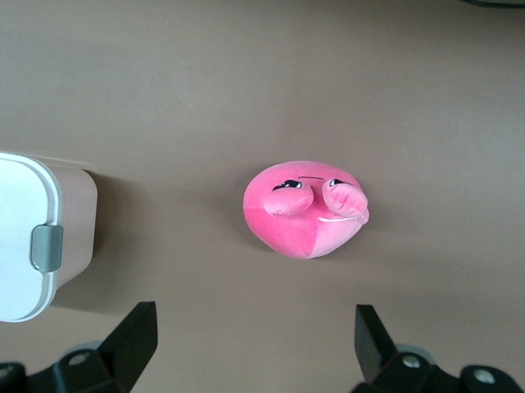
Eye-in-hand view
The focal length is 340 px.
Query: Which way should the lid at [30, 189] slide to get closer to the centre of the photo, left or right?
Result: Right
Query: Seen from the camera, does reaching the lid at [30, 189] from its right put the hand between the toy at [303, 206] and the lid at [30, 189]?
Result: Yes
